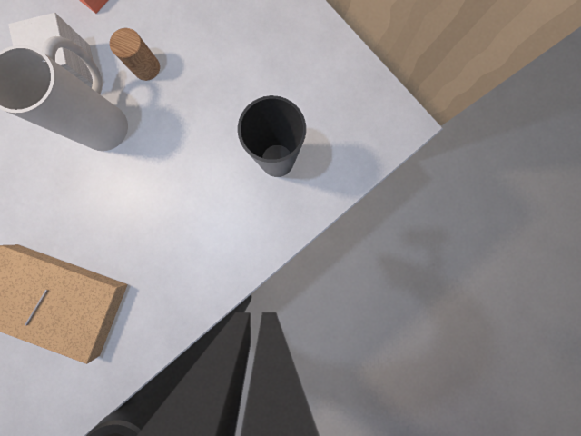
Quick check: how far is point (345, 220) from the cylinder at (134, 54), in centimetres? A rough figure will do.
About 91 centimetres.

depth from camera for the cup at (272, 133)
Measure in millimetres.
About 301 millimetres.

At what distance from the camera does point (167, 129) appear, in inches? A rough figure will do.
About 13 inches.

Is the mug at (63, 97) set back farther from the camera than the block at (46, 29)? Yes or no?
No.

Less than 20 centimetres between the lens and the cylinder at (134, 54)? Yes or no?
No.

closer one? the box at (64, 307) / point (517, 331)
The box at (64, 307).

